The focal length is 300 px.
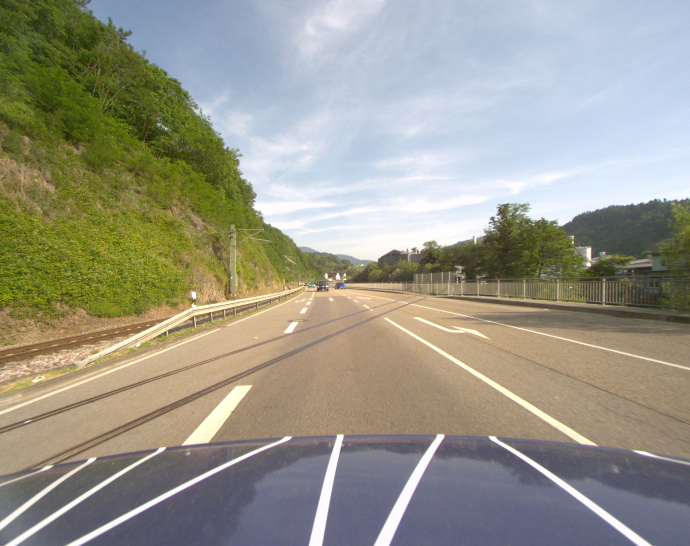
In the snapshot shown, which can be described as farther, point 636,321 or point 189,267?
point 189,267

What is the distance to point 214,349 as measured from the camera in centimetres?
780

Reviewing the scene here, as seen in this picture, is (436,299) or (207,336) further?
(436,299)

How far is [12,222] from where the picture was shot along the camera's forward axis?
13.4m

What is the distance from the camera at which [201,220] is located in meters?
31.9

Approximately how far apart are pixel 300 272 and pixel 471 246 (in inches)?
1555

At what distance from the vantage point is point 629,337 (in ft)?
23.3

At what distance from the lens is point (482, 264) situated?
63052mm

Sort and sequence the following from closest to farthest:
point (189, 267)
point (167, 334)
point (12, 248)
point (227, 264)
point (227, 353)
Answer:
1. point (227, 353)
2. point (167, 334)
3. point (12, 248)
4. point (189, 267)
5. point (227, 264)

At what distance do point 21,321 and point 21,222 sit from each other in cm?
657

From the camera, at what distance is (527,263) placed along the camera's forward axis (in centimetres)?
6082

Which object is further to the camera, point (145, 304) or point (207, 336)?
point (145, 304)

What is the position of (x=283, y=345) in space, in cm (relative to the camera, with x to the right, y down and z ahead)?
(-170, 202, 806)

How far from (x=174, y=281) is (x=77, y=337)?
9.72 m

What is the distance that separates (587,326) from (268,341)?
9.43m

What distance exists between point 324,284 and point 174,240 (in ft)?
90.5

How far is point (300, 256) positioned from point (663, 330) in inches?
2541

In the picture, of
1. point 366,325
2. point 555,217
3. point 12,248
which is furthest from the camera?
point 555,217

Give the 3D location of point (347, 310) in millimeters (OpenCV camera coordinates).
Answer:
(146, 2069, 16276)

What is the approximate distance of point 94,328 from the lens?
13123 millimetres

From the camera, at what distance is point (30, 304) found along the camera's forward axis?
11238mm

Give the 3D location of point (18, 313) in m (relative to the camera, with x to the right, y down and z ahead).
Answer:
(-12.19, 1.53, 10.84)

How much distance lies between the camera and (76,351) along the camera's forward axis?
834 centimetres
